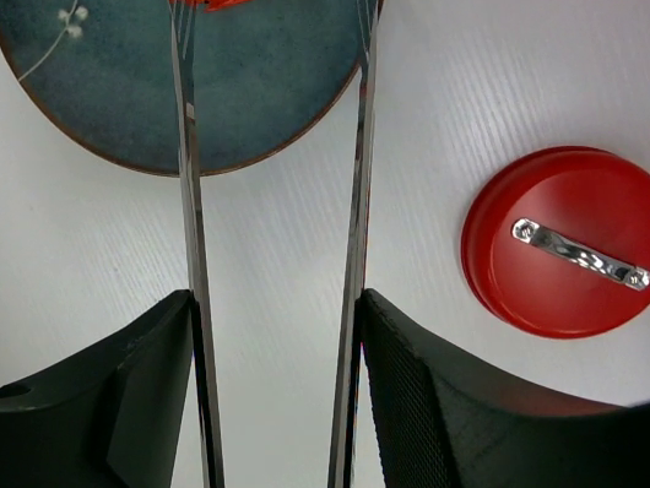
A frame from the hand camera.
How far does the arm still need to advance before the fingertips are even with the lid?
1) 44 millimeters 2) 84 millimeters
=> 2) 84 millimeters
Distance the end effector must still advance to come level with the blue-grey plate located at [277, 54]?
1) 160 millimeters 2) 81 millimeters 3) 318 millimeters 4) 631 millimeters
=> 1) 160 millimeters
In this wrist-cam shot, is the lid right of the fingers?
1) No 2) Yes
=> 2) Yes
